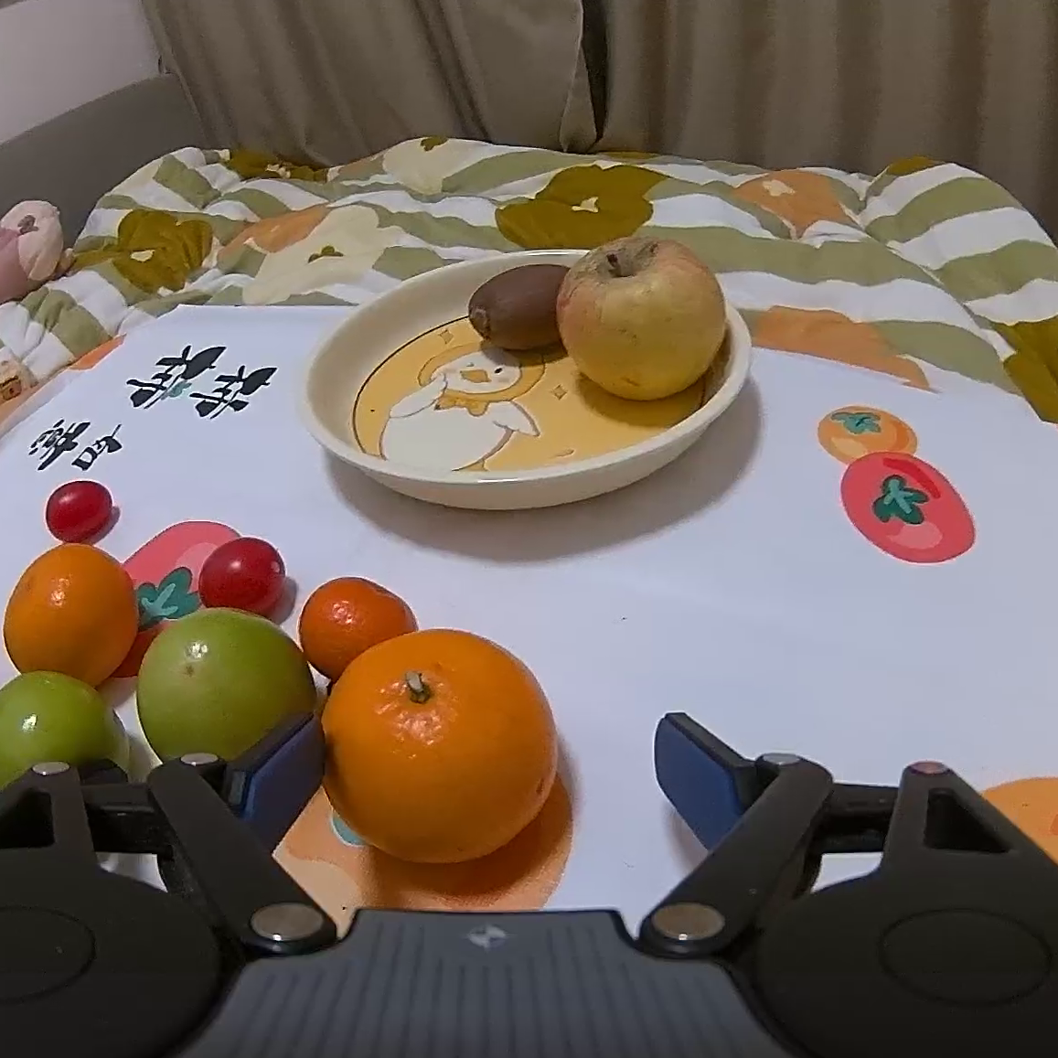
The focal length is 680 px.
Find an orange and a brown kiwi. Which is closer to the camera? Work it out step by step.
Orange: at (440, 732), depth ≈ 14.8 cm
Brown kiwi: at (511, 311), depth ≈ 30.4 cm
Comparison: 14.8 < 30.4
Closer to the camera: orange
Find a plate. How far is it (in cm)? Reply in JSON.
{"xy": [451, 419], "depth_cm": 29.8}
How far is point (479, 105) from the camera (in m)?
1.137
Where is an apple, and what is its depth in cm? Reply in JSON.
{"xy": [638, 307], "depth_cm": 24.2}
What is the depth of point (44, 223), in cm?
90.9
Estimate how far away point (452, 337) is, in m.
0.349
